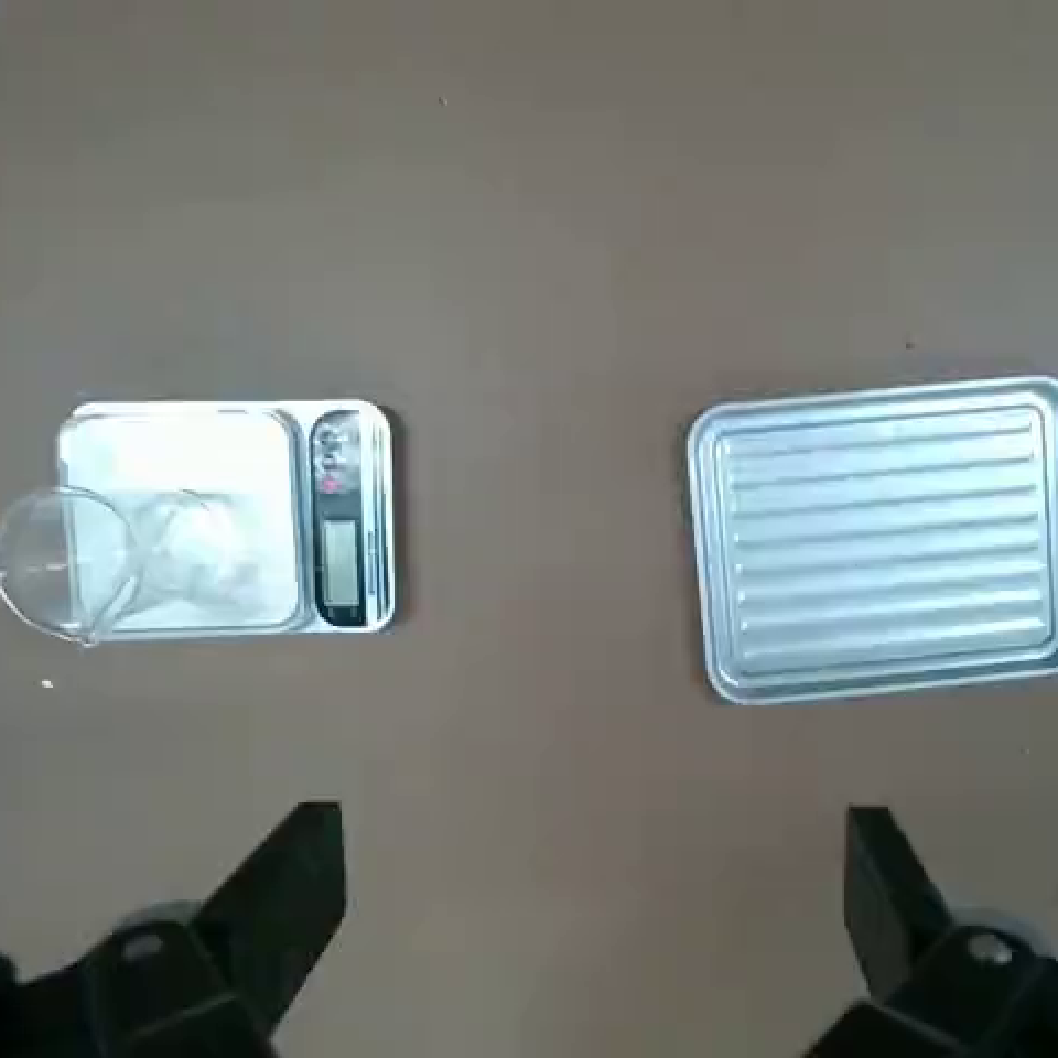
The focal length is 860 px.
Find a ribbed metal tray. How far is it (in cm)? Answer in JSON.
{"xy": [893, 534], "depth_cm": 57.0}
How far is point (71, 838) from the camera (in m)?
0.57
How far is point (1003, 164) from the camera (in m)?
0.55
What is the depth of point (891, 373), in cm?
56.3
